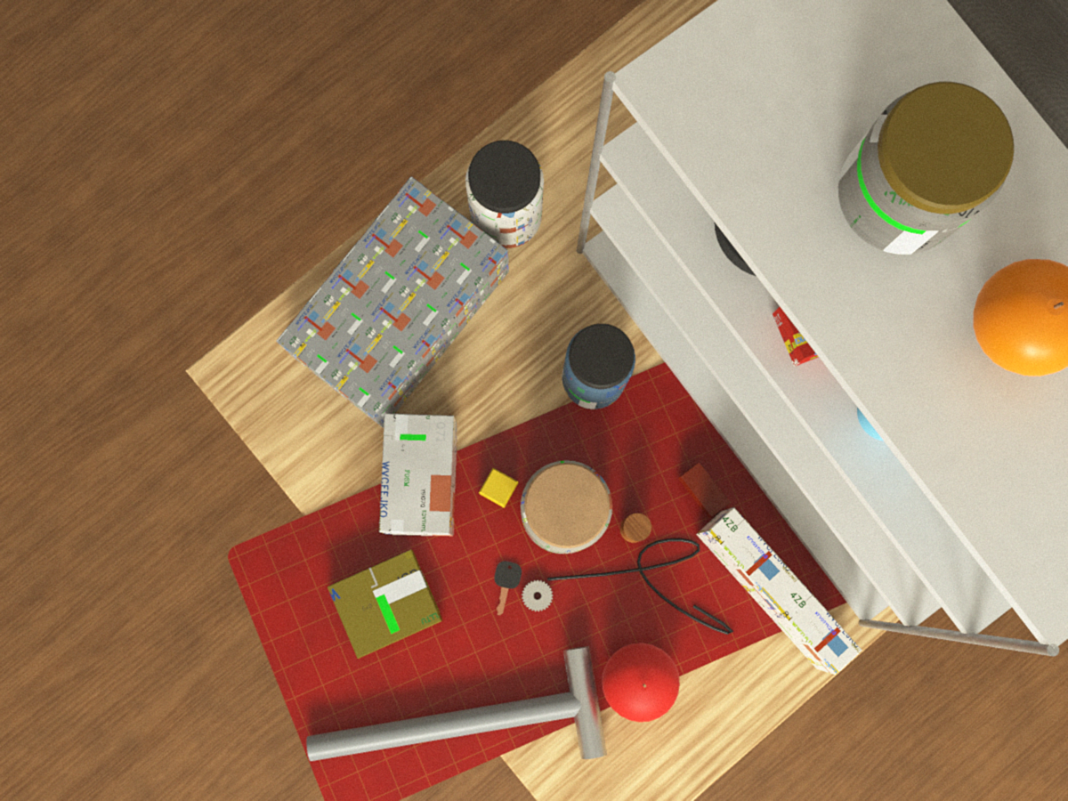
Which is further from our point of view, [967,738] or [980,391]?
[967,738]

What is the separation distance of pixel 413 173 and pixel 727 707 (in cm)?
121.3

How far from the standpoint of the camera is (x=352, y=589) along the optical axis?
138.9cm

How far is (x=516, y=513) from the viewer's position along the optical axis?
142.5 cm

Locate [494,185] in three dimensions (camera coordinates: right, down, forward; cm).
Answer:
(-3.9, -20.9, 131.9)

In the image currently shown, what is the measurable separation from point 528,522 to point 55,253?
131.4cm

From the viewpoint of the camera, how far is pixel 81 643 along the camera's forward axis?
2201mm

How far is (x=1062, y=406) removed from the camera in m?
0.93

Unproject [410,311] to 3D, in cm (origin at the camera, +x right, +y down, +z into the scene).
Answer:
(-12.3, -8.9, 135.5)

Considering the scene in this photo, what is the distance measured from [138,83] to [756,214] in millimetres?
1664

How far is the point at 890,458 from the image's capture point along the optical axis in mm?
1088

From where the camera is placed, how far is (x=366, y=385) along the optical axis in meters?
1.34

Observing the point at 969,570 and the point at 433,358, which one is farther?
the point at 433,358

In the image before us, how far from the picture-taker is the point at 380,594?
1388 mm

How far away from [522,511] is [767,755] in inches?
41.68

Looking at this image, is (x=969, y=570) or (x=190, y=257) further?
(x=190, y=257)

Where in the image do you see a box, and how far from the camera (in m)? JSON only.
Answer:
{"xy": [396, 301], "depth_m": 1.356}

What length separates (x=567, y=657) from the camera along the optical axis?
138.6 cm
